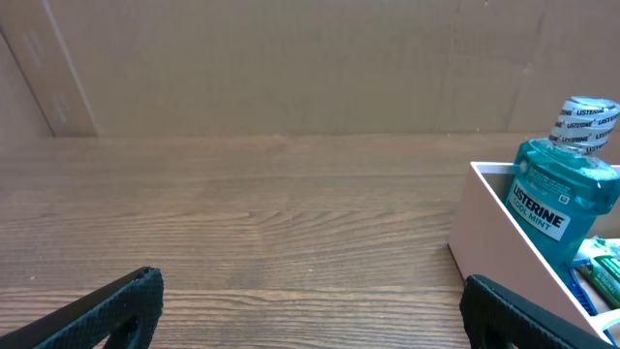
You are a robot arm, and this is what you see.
left/right distance from the fingertips to the blue Listerine bottle
A rough figure will do. Write numbers in words.
Answer:
Nineteen centimetres to the right.
Would the blue Listerine bottle remain out ahead of the end effector after it moves 6.9 centimetres forward?
Answer:
Yes.
